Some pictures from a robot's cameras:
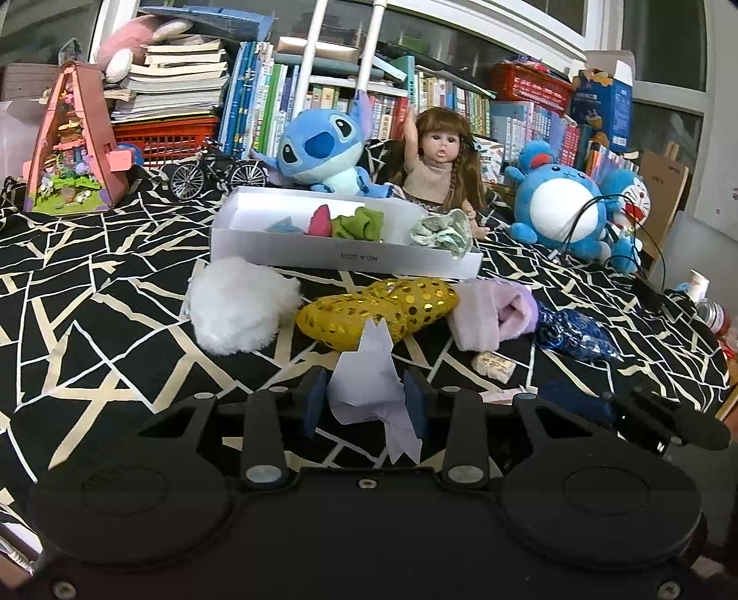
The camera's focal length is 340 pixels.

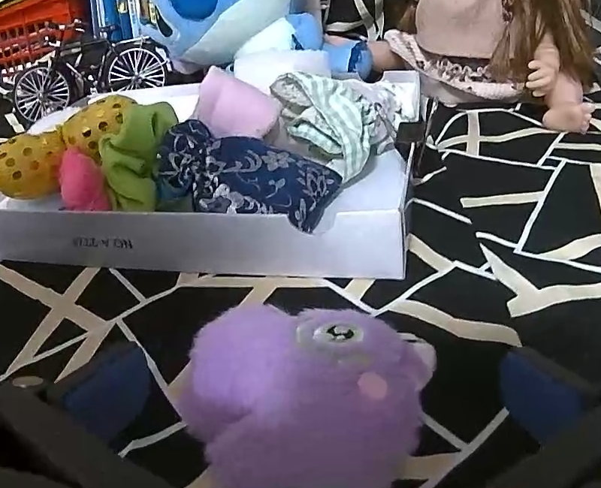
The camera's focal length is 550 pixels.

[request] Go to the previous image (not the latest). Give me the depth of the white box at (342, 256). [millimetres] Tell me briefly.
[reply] 342 millimeters from the camera.
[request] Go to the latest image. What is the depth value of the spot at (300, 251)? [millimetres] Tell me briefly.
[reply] The depth is 244 millimeters.
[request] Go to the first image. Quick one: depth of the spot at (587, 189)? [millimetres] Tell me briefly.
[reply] 568 millimeters.
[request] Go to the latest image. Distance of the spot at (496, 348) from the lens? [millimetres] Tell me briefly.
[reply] The camera is 198 millimeters from the spot at (496, 348).
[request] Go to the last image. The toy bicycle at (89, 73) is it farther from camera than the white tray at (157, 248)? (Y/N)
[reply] Y
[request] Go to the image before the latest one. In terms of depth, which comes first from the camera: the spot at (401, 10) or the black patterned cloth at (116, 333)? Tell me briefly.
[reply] Going with the black patterned cloth at (116, 333).
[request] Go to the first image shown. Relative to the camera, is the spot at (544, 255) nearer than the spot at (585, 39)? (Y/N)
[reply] Y
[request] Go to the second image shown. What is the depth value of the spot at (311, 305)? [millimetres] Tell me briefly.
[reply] I'd say 236 millimeters.
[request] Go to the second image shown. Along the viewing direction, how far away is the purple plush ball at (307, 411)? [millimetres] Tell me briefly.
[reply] I'd say 144 millimeters.
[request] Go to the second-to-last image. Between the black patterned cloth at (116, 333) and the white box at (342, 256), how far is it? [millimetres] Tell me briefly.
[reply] Roughly 221 millimeters.
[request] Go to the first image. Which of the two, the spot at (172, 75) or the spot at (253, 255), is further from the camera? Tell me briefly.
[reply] The spot at (172, 75) lies farther out.
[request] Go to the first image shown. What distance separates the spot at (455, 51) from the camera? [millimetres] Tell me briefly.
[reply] It's 810 millimeters away.
